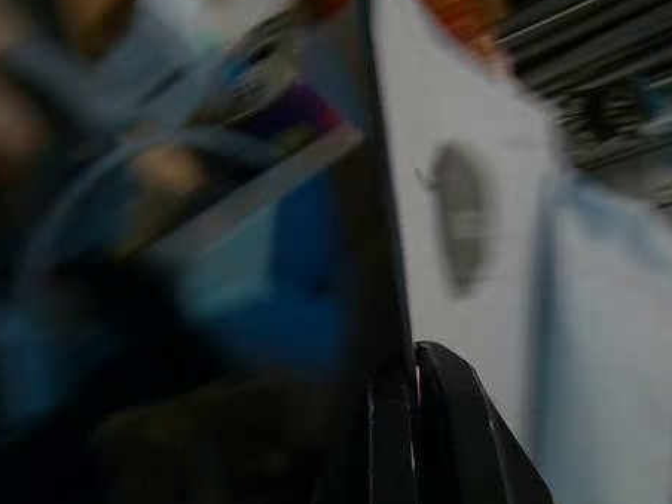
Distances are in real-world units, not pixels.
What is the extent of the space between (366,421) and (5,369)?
92 millimetres

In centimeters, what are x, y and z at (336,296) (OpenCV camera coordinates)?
(0.0, 0.9, 12.1)

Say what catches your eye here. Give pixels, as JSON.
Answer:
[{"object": "thin dark strip", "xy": [381, 153]}]

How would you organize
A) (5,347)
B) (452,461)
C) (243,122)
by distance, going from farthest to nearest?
1. (243,122)
2. (5,347)
3. (452,461)

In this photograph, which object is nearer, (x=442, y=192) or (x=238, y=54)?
(x=442, y=192)

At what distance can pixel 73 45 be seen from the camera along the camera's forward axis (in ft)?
0.57

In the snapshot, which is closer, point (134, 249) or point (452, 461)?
point (452, 461)

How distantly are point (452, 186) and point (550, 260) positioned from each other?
0.163ft

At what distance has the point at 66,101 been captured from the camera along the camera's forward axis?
0.541ft

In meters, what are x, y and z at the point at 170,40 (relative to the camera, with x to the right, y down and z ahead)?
(-0.046, -0.058, 0.173)

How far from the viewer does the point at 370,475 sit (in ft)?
0.24

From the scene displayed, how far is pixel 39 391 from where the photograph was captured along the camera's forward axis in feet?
0.43

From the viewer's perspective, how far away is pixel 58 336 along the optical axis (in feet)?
0.44

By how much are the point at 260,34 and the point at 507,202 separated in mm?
103

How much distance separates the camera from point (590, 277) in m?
0.17

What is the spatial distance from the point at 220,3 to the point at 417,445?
16.0 centimetres

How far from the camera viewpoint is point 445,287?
0.429 feet

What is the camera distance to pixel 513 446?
0.08 meters
